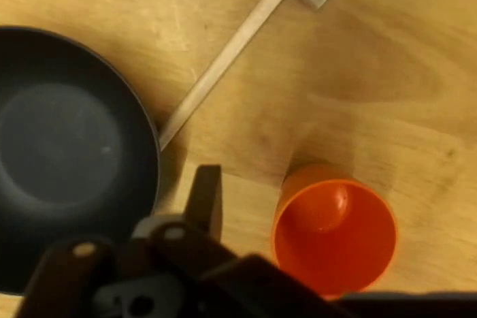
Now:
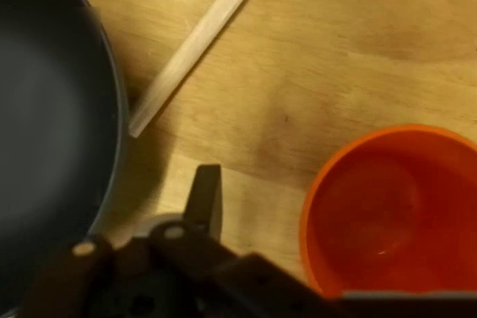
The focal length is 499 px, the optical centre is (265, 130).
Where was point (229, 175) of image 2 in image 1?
[224, 176]
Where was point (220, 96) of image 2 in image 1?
[217, 123]
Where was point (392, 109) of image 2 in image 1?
[336, 134]
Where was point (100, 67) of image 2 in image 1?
[138, 119]
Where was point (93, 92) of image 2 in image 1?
[130, 125]
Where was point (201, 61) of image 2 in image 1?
[204, 99]
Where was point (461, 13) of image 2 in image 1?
[387, 68]
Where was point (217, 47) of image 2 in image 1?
[215, 89]
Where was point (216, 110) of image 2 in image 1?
[215, 133]
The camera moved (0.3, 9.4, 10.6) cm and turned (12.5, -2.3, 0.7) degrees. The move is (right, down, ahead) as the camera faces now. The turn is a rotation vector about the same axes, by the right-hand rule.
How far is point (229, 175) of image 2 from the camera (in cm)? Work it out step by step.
Match in image 1: (224, 176)
Lens distortion: small
With the camera's turn undone = (224, 176) rotated by (-12.5, 2.3, -0.7) degrees = (244, 290)
Parallax in y = 290 - 175 = 115 px
Pixels from centre = 290 - 130 = 160 px
Depth = (focal length · move down - pixels from centre · move ahead) / parallax = (499 · 9.4 - 160 · 10.6) / 115 = (4690.6 - 1696) / 115 = 2994.6 / 115 = 26.0 cm
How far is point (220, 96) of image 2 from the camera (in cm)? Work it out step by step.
Match in image 1: (217, 123)
Lens distortion: small
With the camera's turn undone = (217, 123) rotated by (-12.5, 2.3, -0.7) degrees = (237, 234)
Parallax in y = 234 - 96 = 138 px
Pixels from centre = 234 - 130 = 104 px
Depth = (focal length · move down - pixels from centre · move ahead) / parallax = (499 · 9.4 - 104 · 10.6) / 138 = (4690.6 - 1102.4) / 138 = 3588.2 / 138 = 26.0 cm
